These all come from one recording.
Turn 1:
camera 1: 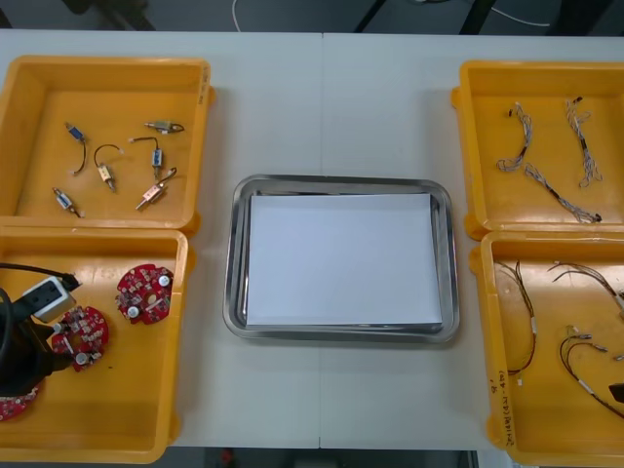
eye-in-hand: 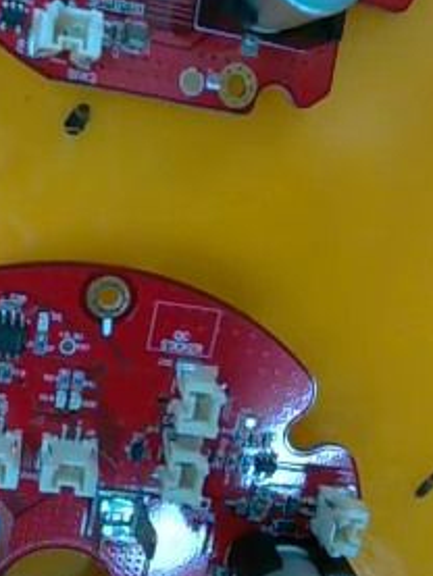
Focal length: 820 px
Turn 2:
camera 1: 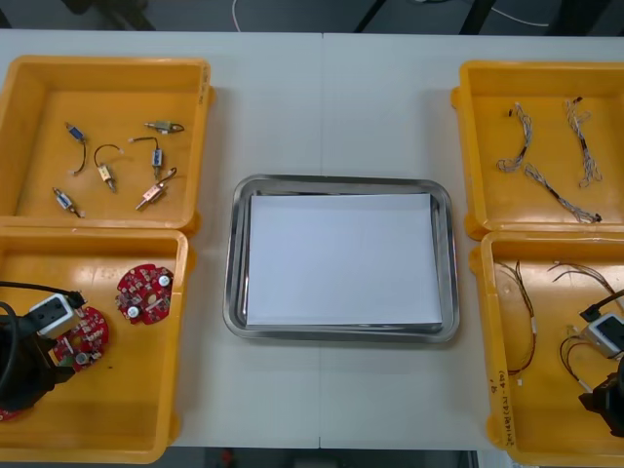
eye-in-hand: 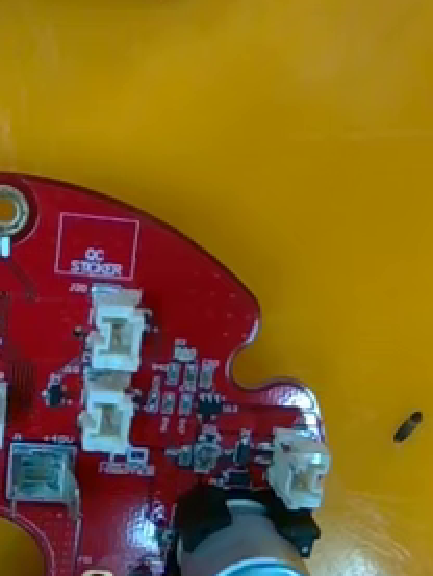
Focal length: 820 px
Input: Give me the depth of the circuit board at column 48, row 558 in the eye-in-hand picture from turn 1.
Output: 12.9 cm.
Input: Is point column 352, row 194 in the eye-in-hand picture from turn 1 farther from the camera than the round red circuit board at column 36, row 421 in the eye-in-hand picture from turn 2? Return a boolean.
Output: True
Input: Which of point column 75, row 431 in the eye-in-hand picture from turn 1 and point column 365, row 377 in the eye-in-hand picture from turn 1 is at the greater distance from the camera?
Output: Point column 365, row 377 in the eye-in-hand picture from turn 1.
